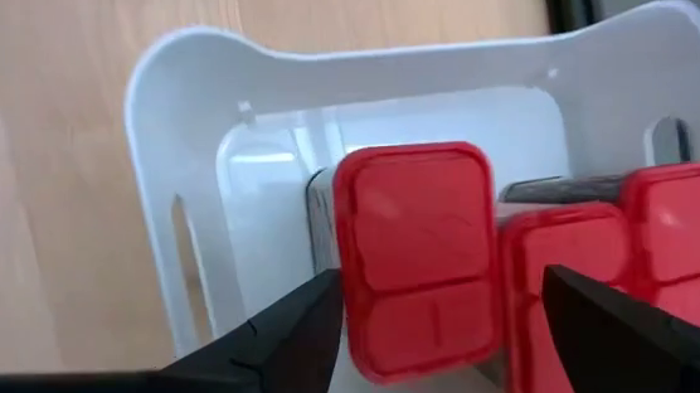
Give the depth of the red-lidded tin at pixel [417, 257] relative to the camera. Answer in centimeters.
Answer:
10.8 cm
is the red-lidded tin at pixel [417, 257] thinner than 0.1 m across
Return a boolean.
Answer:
True
